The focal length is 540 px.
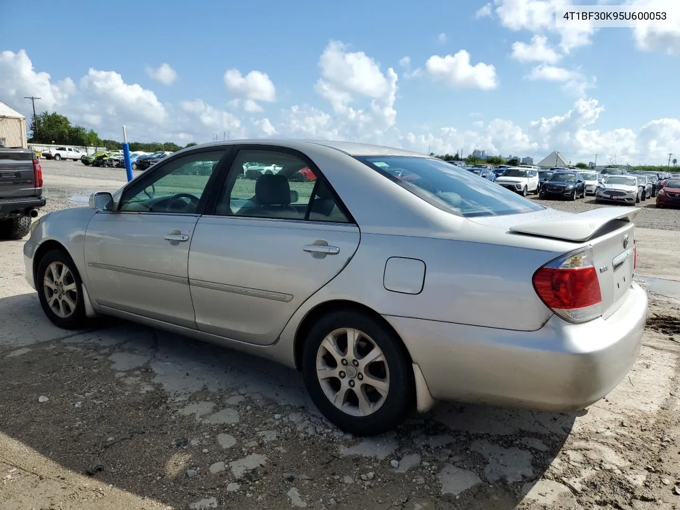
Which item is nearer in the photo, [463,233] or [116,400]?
[463,233]

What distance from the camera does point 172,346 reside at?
4.30 m

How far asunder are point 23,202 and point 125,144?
2.48 metres

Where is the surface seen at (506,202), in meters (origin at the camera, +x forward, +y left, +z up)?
(3.34, -1.03, 0.33)

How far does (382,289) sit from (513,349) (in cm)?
69

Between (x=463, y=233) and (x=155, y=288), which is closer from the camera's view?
(x=463, y=233)

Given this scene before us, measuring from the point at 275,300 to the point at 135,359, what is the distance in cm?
152

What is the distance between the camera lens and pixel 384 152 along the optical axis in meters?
3.54

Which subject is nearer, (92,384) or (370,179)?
(370,179)

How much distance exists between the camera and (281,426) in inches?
122

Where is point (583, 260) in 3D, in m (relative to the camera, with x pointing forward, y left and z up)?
(2.46, -1.11, -0.02)

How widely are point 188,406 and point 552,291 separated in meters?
2.21

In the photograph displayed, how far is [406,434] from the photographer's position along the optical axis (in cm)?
302

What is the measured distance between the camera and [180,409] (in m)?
3.24

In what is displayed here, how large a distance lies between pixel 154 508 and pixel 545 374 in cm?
183

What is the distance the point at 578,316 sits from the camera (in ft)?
7.97

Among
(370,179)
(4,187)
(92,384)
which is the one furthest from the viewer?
(4,187)

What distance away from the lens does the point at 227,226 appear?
340 centimetres

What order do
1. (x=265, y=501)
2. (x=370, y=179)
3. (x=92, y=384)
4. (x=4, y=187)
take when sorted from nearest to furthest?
(x=265, y=501)
(x=370, y=179)
(x=92, y=384)
(x=4, y=187)

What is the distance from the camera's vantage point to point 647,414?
3.31 meters

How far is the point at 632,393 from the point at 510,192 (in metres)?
1.58

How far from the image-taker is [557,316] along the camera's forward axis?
94.2 inches

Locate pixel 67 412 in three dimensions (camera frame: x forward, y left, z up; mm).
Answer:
(3186, 1610, -932)
